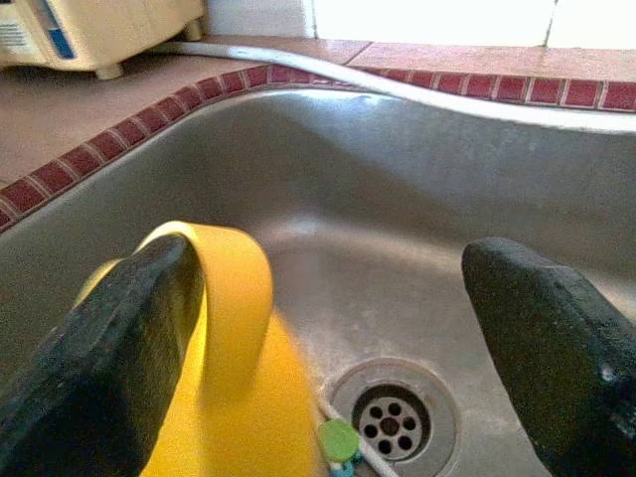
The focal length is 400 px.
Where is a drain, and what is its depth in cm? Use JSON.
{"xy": [400, 407], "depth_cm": 27.2}
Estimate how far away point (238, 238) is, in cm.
10.2
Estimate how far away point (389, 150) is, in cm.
29.4
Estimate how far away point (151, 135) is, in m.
0.276
